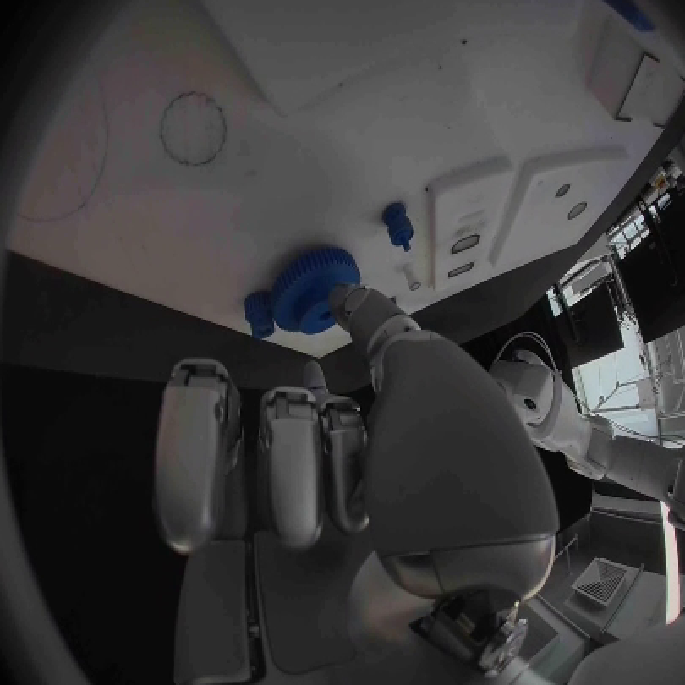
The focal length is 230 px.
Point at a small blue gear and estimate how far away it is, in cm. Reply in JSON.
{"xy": [300, 295], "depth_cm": 13.0}
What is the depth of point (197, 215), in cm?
7.1
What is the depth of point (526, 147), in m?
0.085
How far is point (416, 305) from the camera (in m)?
0.257
